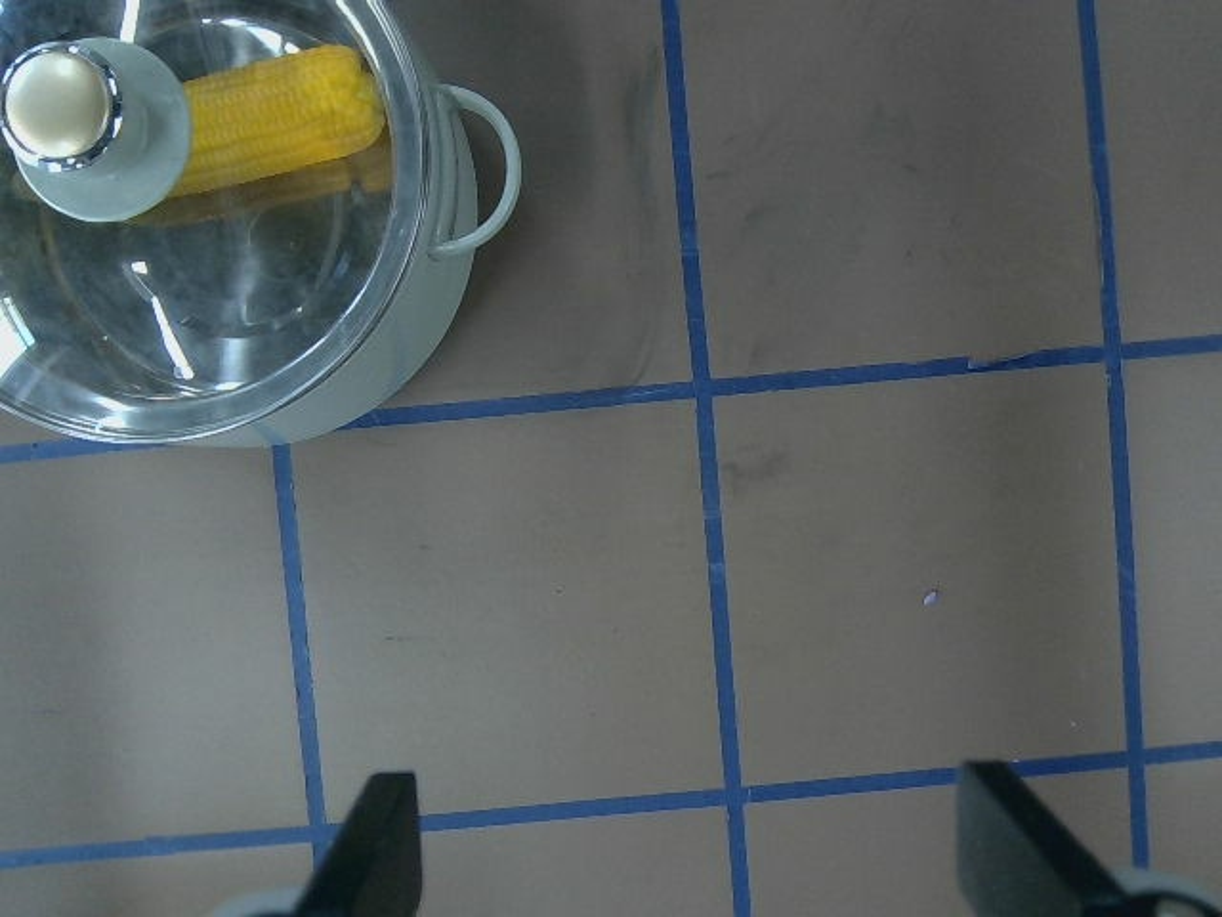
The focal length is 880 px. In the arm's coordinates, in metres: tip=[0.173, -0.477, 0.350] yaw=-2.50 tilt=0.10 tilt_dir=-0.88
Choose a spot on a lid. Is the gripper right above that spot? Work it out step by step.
Lid: pixel (172, 323)
Where the gripper would land: (642, 564)
Offset right in the image ≈ -0.238 m
Offset up in the image ≈ 0.134 m
Image right, in the arm's axes = (cos(yaw), sin(yaw)) = (cos(-2.50), sin(-2.50)) = (-0.801, -0.598)
Image up, in the arm's axes = (-sin(yaw), cos(yaw)) = (0.598, -0.801)
Move = offset right × image right + offset up × image up = -0.238 × (-0.801, -0.598) + 0.134 × (0.598, -0.801) = (0.271, 0.035) m
New position = tip + move = (0.173, -0.477) + (0.271, 0.035) = (0.444, -0.442) m
Distance to move = √(0.271² + 0.035²) = 0.273 m
Lined up (within 0.02 m)? 0.273 ≥ 0.02, so no
